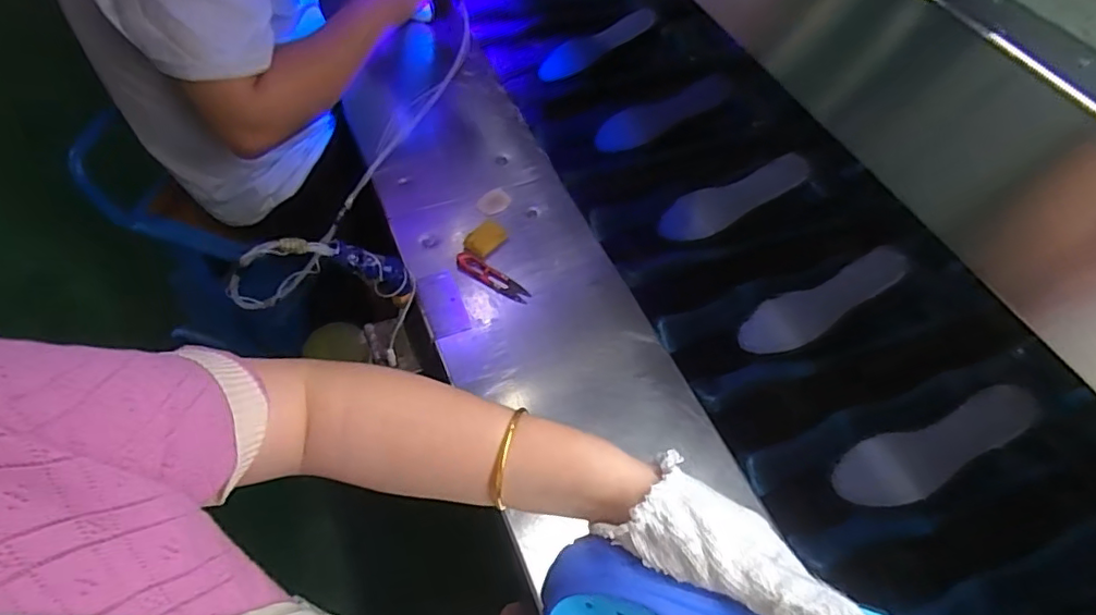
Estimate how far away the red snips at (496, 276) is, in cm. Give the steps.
Opposite edges: (456, 256), (529, 299)
True size: about 10.2 cm
Size in pixels = sqrt((529 - 456)^2 + (299 - 256)^2) = 85 px
Focal length: about 610 px
Depth = focal length * true size / size in pixels = 610 * 10.2 / 85 = 73.2 cm
